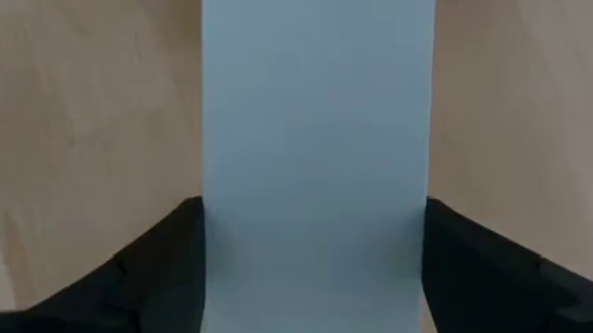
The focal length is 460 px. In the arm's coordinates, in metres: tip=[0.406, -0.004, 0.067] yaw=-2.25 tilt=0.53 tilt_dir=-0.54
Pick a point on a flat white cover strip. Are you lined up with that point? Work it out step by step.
Flat white cover strip: pixel (318, 123)
Going straight down, the gripper lands at: (307, 215)
Gap right in the image ≈ 0.003 m
Gap up in the image ≈ 0.019 m
Image right, in the arm's axes = (cos(yaw), sin(yaw)) = (cos(-2.25), sin(-2.25)) = (-0.628, -0.778)
Image up, in the arm's axes = (-sin(yaw), cos(yaw)) = (0.778, -0.628)
Move = gap right · image right + gap up · image up = 0.003 · (-0.628, -0.778) + 0.019 · (0.778, -0.628) = (0.013, -0.014) m
New position = tip + move = (0.406, -0.004) + (0.013, -0.014) = (0.419, -0.018) m
Distance to move = √(0.013² + (-0.014)²) = 0.019 m
Lined up (within 0.02 m)? 0.019 < 0.02, so yes
